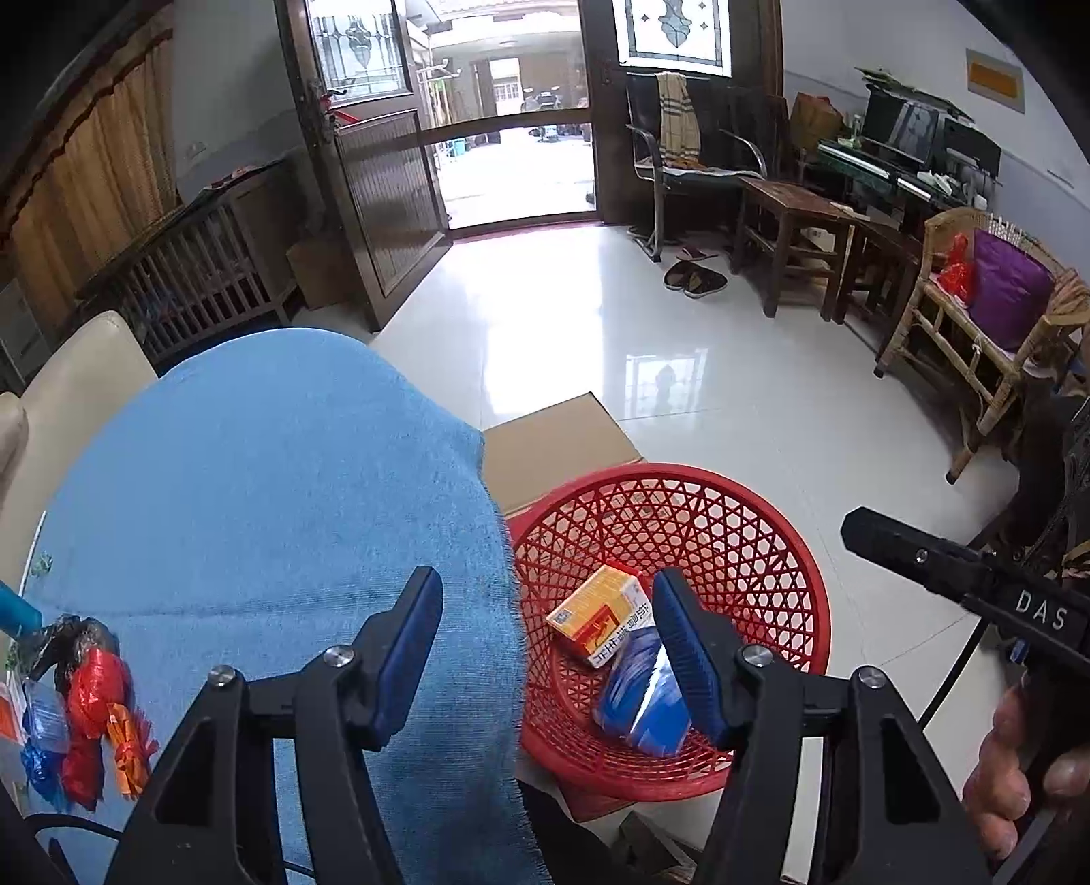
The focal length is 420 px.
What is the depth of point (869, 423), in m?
1.020
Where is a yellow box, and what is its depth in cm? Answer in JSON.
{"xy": [600, 613], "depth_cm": 31.1}
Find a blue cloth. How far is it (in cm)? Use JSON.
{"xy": [272, 463], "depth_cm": 30.1}
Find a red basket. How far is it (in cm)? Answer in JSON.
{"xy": [770, 537], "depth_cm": 27.1}
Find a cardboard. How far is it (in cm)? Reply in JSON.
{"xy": [552, 443], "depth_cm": 49.5}
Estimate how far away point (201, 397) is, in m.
0.397
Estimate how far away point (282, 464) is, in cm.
29.9
